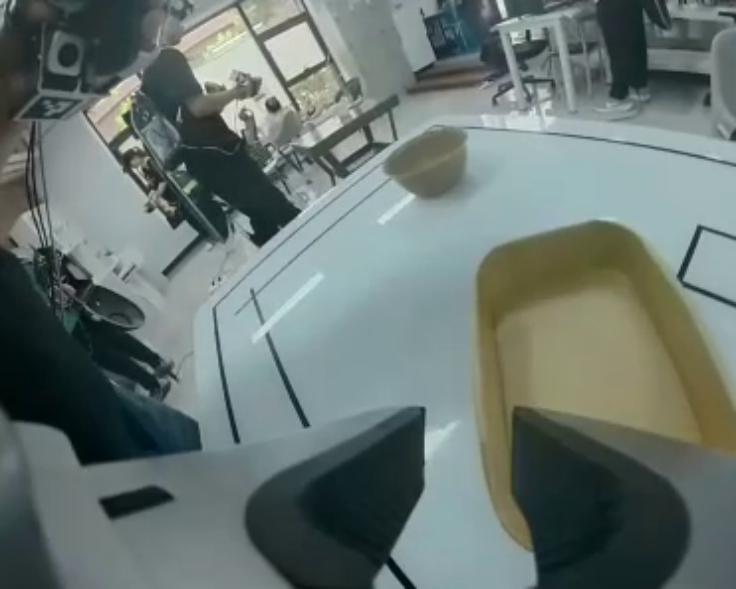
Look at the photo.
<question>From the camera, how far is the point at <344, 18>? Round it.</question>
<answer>3.4 m</answer>
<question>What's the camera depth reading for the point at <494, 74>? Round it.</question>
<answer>2.8 m</answer>
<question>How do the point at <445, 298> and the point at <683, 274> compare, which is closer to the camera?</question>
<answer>the point at <683, 274></answer>
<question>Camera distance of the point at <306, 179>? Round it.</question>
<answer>3.4 m</answer>
